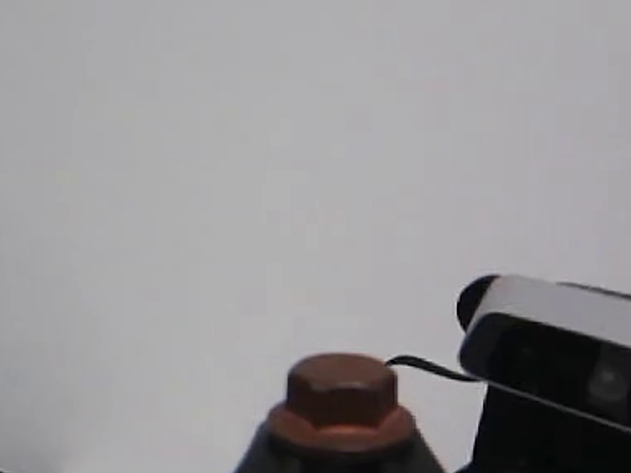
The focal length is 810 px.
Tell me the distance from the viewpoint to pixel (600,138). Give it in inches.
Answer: ~26.0 inches
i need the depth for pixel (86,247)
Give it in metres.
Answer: ~0.779 metres
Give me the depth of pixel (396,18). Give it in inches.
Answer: ~26.4 inches
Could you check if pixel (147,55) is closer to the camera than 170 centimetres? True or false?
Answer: true
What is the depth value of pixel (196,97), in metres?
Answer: ~0.722 metres
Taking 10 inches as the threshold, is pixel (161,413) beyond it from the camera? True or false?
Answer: true
